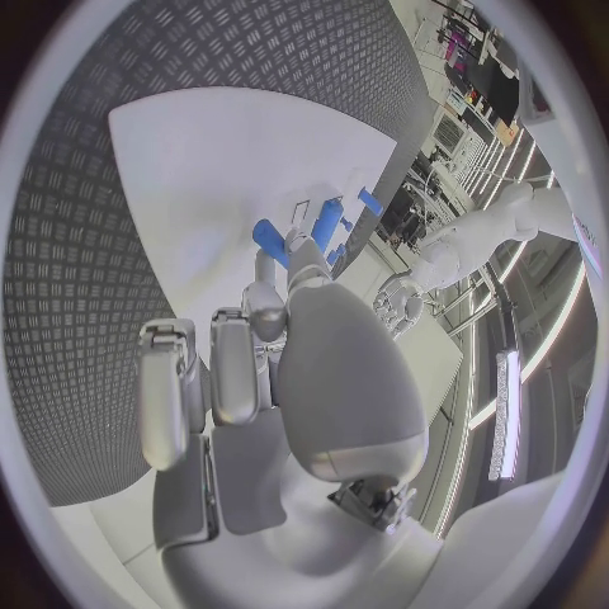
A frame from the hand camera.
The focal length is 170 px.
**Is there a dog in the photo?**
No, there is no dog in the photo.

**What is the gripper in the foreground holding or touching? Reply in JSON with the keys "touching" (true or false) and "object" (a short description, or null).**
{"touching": true, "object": "blue cylindrical piece"}

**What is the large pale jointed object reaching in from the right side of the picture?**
It is a white robot arm with a hand at its end.

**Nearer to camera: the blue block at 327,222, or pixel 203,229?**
Pixel 203,229 is nearer the lens.

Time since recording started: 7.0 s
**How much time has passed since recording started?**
7.0 seconds have passed since recording started.

